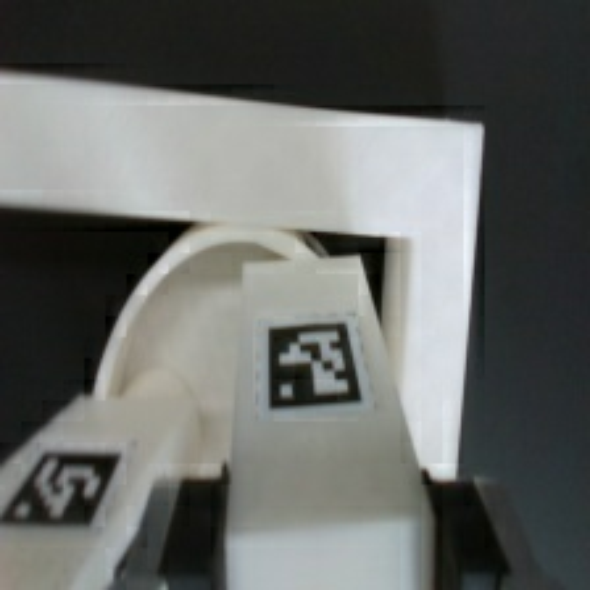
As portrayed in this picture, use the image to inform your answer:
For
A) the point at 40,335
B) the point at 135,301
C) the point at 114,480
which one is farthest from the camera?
the point at 40,335

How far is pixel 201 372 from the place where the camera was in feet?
0.511

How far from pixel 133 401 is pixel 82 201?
39mm

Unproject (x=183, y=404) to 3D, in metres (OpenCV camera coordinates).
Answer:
(-0.039, 0.021, 0.138)

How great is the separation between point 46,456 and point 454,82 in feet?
0.489

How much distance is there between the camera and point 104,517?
0.333ft

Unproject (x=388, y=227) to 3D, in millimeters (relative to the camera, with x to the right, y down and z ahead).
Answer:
(28, -11, 128)

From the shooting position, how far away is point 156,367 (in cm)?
15.3

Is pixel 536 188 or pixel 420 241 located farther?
pixel 536 188

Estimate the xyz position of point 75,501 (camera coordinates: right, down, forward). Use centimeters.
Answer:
(-5.6, 3.0, 10.4)

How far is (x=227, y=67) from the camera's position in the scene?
148 millimetres

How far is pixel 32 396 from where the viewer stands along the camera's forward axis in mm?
160

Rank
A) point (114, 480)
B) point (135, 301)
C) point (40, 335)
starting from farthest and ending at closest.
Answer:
point (40, 335) → point (135, 301) → point (114, 480)

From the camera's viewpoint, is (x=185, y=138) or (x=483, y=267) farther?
(x=483, y=267)

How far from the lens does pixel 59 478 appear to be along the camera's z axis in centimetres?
10.9

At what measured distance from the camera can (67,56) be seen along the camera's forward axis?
0.144 meters

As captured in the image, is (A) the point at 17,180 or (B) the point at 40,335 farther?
(B) the point at 40,335

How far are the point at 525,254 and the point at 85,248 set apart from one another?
0.550 ft

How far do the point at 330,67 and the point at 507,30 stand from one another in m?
0.065

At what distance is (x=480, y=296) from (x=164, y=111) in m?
0.123

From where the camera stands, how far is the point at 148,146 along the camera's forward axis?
120 mm

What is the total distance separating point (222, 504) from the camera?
71mm

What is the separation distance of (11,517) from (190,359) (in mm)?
65
